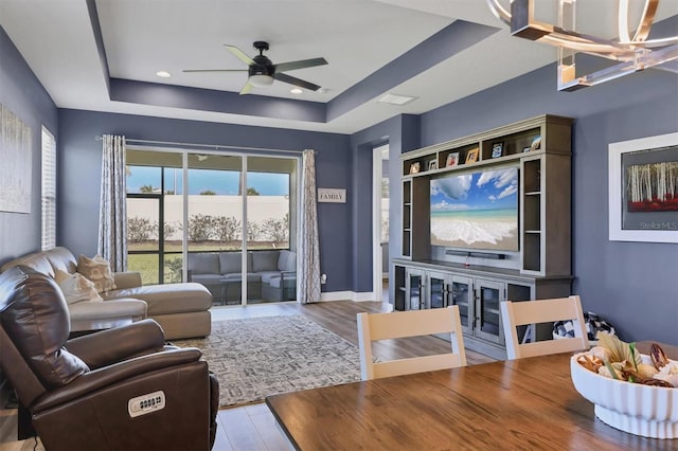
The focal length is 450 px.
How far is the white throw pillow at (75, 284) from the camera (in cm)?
357.7
